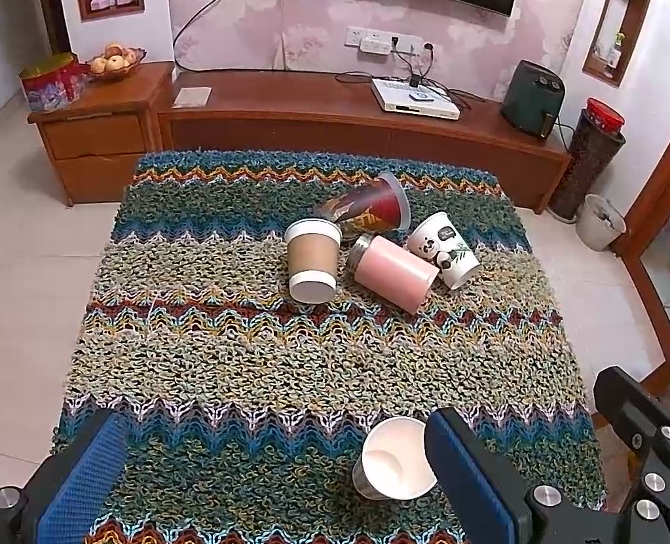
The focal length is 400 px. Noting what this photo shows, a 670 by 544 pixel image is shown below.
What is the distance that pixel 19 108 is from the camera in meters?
1.951

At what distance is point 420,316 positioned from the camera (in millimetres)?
499

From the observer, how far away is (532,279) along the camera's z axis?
0.572 m

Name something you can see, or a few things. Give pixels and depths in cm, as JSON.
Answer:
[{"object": "brown cup", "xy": [312, 268], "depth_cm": 45.0}, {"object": "wooden TV cabinet", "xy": [336, 124], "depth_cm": 141.1}, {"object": "red cup", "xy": [366, 209], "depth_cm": 52.2}, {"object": "panda cup", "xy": [445, 248], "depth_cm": 50.4}, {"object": "checked paper cup", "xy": [392, 468], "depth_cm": 30.6}, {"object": "zigzag knitted cloth", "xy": [258, 363], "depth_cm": 42.8}]

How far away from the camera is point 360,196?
1.730 ft

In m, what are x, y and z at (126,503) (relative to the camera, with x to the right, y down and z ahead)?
(-0.198, 0.227, 0.306)

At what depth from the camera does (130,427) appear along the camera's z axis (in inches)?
14.08

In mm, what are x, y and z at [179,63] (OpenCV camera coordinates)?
(-644, -941, 1514)

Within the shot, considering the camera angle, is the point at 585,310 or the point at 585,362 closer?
the point at 585,362

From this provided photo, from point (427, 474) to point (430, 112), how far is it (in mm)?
1433

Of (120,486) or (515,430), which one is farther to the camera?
(515,430)

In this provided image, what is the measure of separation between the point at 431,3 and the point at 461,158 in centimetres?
68.6

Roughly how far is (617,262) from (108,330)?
218.5 centimetres

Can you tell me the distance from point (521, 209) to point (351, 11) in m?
1.175

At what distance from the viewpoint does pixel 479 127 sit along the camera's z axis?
151.8cm

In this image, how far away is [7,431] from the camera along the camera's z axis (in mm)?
828

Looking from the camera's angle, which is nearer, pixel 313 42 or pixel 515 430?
pixel 515 430

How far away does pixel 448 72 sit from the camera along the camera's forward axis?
1.650 meters
